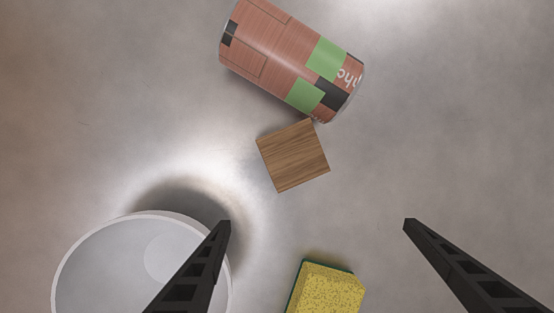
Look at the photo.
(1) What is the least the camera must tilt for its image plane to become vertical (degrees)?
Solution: 83
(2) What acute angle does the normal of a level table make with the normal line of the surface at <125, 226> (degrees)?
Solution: 59
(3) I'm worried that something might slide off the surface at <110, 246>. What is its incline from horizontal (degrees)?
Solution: 54
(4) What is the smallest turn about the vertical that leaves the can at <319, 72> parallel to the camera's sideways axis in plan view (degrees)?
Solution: 29
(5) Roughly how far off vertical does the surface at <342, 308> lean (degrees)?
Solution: 90
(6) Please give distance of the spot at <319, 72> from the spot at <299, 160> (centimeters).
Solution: 8
